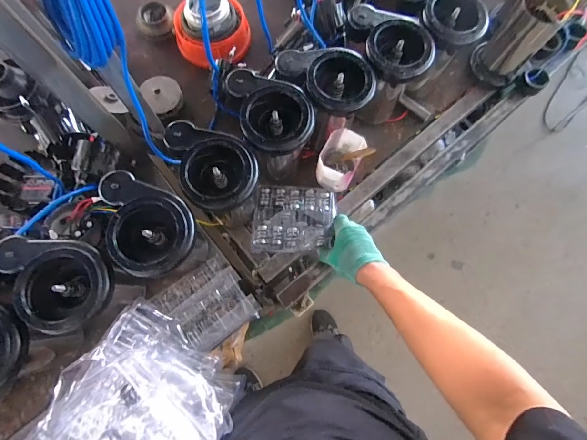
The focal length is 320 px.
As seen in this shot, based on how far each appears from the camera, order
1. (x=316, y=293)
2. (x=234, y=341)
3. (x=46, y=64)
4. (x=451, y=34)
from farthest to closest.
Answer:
(x=316, y=293) → (x=234, y=341) → (x=451, y=34) → (x=46, y=64)

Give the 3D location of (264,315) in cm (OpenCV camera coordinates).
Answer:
(-12.1, 40.2, 132.3)

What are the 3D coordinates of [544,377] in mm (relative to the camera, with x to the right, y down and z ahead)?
(1075, 675, 1353)

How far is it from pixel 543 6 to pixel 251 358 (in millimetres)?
1374

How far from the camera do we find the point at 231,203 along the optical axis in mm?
481

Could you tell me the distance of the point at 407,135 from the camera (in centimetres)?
69.5

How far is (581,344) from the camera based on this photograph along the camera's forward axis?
1313mm

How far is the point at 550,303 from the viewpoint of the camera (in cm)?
133.7

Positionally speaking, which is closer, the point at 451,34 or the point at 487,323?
the point at 451,34

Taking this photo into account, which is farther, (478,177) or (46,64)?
(478,177)

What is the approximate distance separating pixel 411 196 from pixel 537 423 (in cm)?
43.0

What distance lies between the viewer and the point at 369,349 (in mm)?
1297

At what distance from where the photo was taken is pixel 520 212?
1459 millimetres

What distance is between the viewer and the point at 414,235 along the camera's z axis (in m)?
1.41

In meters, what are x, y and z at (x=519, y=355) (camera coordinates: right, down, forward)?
(0.988, 0.592, 1.383)

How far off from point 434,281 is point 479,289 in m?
0.19

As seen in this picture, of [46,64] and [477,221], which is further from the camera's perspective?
[477,221]

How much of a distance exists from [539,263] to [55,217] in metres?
1.80

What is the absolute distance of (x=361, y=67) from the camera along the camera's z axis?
1.706ft

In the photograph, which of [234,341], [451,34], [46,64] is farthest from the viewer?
[234,341]

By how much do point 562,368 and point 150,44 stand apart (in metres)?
1.88

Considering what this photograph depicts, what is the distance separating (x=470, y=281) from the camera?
4.540ft

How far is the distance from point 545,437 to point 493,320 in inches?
51.64
